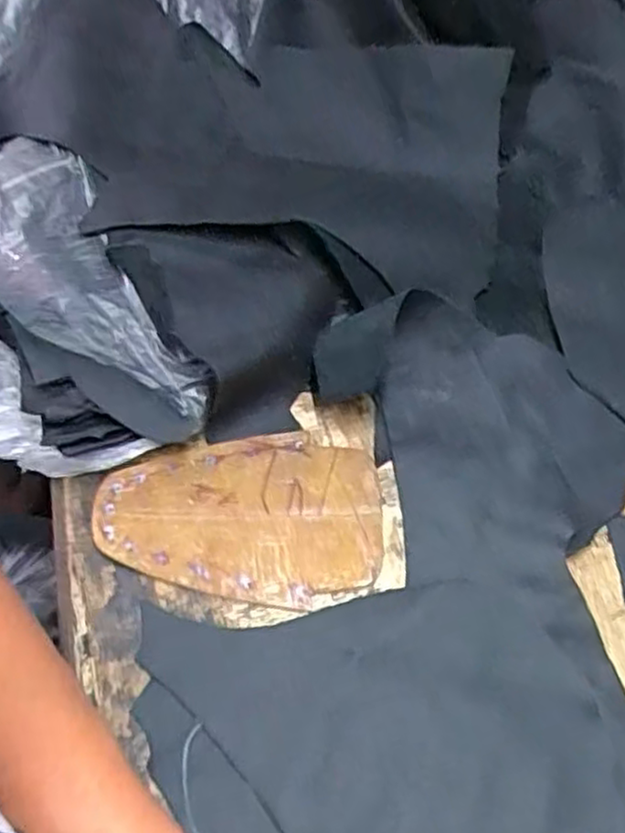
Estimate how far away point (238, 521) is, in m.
0.429
